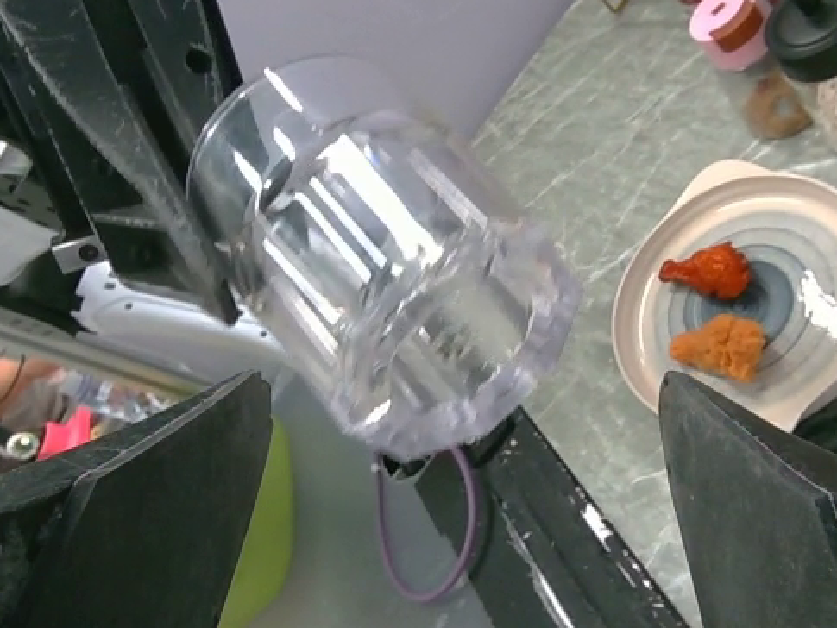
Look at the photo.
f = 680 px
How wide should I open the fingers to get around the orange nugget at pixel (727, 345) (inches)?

1.5 inches

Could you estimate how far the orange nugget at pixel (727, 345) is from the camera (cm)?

41.4 centimetres

